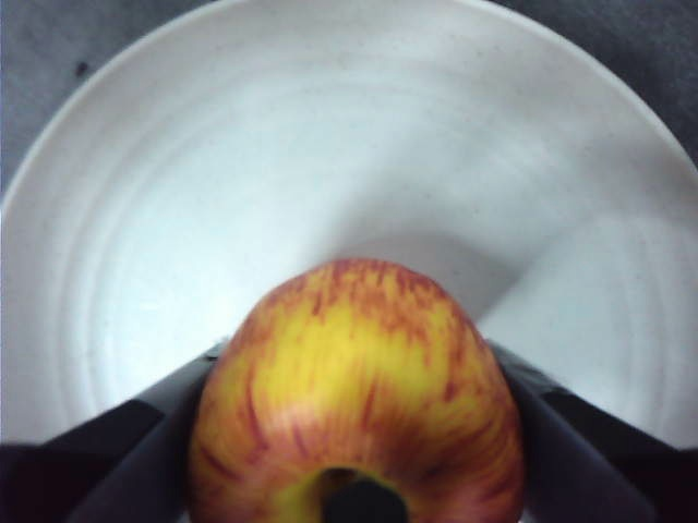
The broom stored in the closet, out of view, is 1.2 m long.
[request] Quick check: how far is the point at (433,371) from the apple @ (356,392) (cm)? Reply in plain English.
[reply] The direct distance between the point at (433,371) and the apple @ (356,392) works out to 1.4 cm.
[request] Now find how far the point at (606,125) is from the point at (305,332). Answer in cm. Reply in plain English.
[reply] Measured in 3D, the distance from the point at (305,332) to the point at (606,125) is 10.3 cm.
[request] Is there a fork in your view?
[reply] No, there is no fork in view.
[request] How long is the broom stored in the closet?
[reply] The broom in the closet is 1.2 m long.
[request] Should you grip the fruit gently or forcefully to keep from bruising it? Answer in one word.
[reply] Gently
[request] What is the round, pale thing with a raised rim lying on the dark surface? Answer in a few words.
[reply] A white plate
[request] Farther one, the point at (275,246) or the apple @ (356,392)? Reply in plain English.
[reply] Comparing how far the point at (275,246) and the apple @ (356,392) are from the camera, the farther is the point at (275,246).
